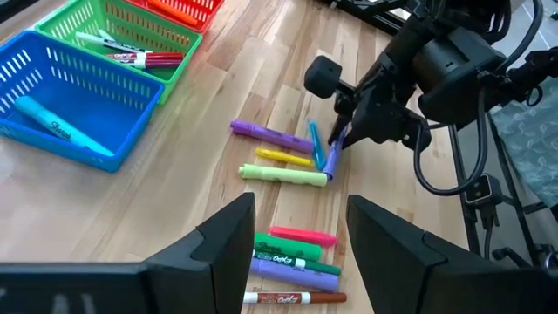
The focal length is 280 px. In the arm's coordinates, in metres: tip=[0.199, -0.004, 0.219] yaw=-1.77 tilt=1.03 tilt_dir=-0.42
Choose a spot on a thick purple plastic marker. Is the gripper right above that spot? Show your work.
Thick purple plastic marker: pixel (336, 147)
Spot straight below the gripper: (214, 306)
Gap right in the image ~ 0.147 m
Gap up in the image ~ 0.221 m
Image right, in the arm's axes = (cos(yaw), sin(yaw)) = (cos(-1.77), sin(-1.77)) = (-0.198, -0.980)
Image up, in the arm's axes = (-sin(yaw), cos(yaw)) = (0.980, -0.198)
Move = gap right * image right + gap up * image up = 0.147 * (-0.198, -0.980) + 0.221 * (0.980, -0.198) = (0.187, -0.188) m
Target = tip + move = (0.199, -0.004) + (0.187, -0.188) = (0.386, -0.192) m
Length of the move = sqrt(0.187**2 + (-0.188)**2) = 0.265 m
Lined up (within 0.02 m)? 0.265 >= 0.02, so no
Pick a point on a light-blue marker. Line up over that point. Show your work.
Light-blue marker: pixel (28, 105)
Spot straight below the gripper: (214, 306)
Gap right in the image ~ -0.229 m
Gap up in the image ~ 0.172 m
Image right, in the arm's axes = (cos(yaw), sin(yaw)) = (cos(-1.77), sin(-1.77)) = (-0.198, -0.980)
Image up, in the arm's axes = (-sin(yaw), cos(yaw)) = (0.980, -0.198)
Move = gap right * image right + gap up * image up = -0.229 * (-0.198, -0.980) + 0.172 * (0.980, -0.198) = (0.214, 0.190) m
Target = tip + move = (0.199, -0.004) + (0.214, 0.190) = (0.413, 0.186) m
Length of the move = sqrt(0.214**2 + 0.190**2) = 0.286 m
Lined up to begin with (within 0.02 m)? 0.286 >= 0.02, so no
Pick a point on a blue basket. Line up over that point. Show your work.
Blue basket: pixel (98, 95)
Spot straight below the gripper: (214, 306)
Gap right in the image ~ -0.179 m
Gap up in the image ~ 0.220 m
Image right, in the arm's axes = (cos(yaw), sin(yaw)) = (cos(-1.77), sin(-1.77)) = (-0.198, -0.980)
Image up, in the arm's axes = (-sin(yaw), cos(yaw)) = (0.980, -0.198)
Move = gap right * image right + gap up * image up = -0.179 * (-0.198, -0.980) + 0.220 * (0.980, -0.198) = (0.251, 0.132) m
Target = tip + move = (0.199, -0.004) + (0.251, 0.132) = (0.450, 0.128) m
Length of the move = sqrt(0.251**2 + 0.132**2) = 0.284 m
Lined up to begin with (within 0.02 m)? 0.284 >= 0.02, so no
